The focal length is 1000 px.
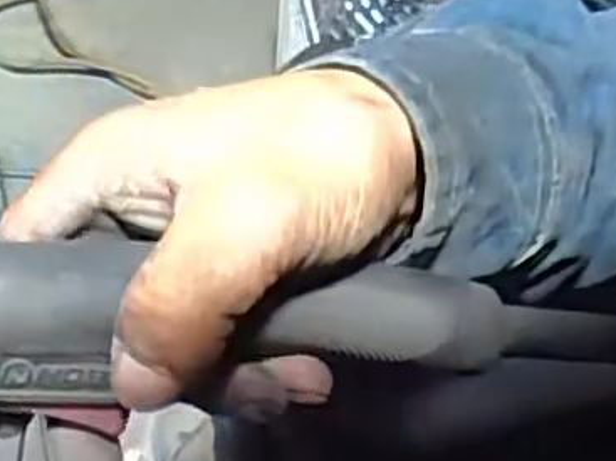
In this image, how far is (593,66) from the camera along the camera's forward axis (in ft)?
1.049

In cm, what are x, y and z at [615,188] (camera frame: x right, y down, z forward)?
(9.4, -1.3, 31.8)

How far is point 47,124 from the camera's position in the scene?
0.999 m

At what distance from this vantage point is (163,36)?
44.51 inches

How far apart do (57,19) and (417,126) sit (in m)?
0.878

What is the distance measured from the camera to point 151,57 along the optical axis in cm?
112.8

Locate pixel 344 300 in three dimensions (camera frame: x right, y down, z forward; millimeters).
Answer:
(9, 18, 256)

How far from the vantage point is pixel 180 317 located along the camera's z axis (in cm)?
21.6

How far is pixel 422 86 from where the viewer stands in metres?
0.268

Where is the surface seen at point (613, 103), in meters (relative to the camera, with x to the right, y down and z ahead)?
(0.094, -0.040, 0.320)

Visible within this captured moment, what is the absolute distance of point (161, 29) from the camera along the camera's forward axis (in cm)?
112.8

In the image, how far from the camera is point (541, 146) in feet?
0.984

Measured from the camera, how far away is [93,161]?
244mm

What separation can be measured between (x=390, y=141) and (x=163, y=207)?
61 millimetres
